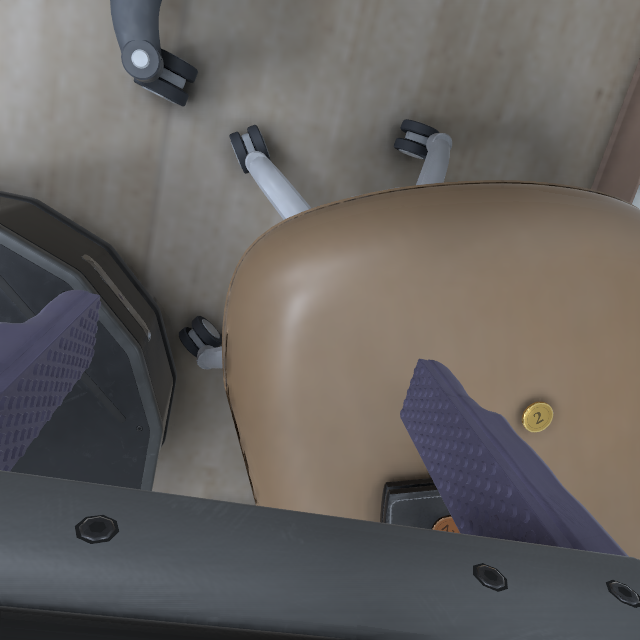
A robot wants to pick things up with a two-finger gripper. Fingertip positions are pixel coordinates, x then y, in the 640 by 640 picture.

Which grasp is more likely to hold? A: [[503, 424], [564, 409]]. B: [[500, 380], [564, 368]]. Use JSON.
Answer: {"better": "A", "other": "misses"}

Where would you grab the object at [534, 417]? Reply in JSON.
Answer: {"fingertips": [[511, 434], [557, 392]]}

